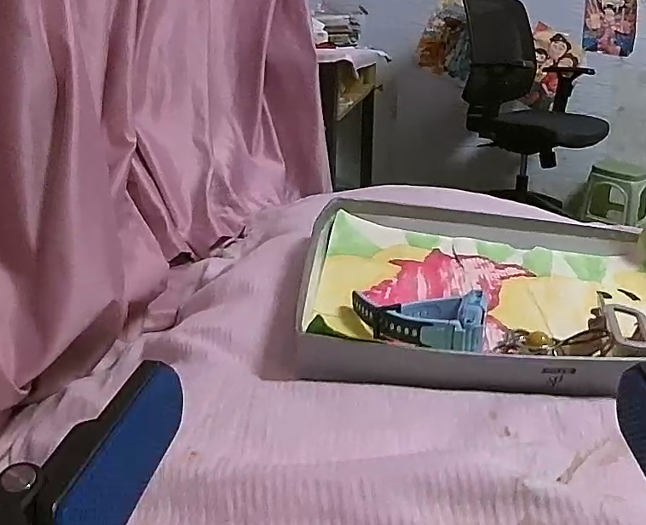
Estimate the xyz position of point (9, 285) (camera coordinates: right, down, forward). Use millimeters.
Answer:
(-273, 25, 397)

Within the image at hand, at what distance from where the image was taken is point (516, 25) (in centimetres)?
184.5

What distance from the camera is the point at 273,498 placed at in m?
0.209

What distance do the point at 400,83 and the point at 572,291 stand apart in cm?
187.9

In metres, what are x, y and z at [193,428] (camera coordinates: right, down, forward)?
(-0.070, 0.087, 0.263)

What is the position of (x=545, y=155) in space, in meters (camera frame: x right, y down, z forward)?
(0.805, -0.386, 1.766)

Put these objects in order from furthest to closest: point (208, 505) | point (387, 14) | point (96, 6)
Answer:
point (387, 14)
point (96, 6)
point (208, 505)

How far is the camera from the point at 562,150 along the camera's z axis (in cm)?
203.9

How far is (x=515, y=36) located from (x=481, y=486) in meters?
2.011

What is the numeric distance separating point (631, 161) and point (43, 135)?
2342mm

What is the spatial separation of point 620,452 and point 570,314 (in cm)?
17.0

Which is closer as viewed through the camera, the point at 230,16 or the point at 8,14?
the point at 8,14

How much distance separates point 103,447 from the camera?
0.083 m

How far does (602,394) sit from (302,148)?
2.914 feet

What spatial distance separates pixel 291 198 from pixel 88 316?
0.729 m

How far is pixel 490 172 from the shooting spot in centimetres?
220.1

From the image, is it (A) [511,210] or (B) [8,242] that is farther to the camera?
(A) [511,210]

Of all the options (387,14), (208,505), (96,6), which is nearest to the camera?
(208,505)

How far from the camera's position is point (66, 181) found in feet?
1.276

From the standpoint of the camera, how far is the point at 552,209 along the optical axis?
6.286ft

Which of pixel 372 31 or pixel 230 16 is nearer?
pixel 230 16

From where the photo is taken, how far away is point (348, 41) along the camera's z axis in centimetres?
174.8

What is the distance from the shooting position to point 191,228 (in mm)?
808
